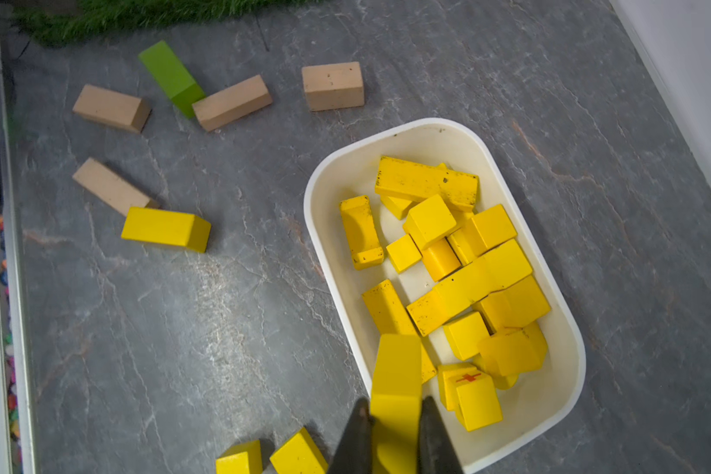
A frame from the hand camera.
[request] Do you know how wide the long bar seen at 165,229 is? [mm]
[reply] Roughly 29 mm.
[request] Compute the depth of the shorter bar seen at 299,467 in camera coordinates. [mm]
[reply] Roughly 238 mm.
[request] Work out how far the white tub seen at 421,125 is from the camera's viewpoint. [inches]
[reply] Roughly 9.8 in.
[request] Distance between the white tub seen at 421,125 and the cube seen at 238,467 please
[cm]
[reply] Roughly 29.6 cm.
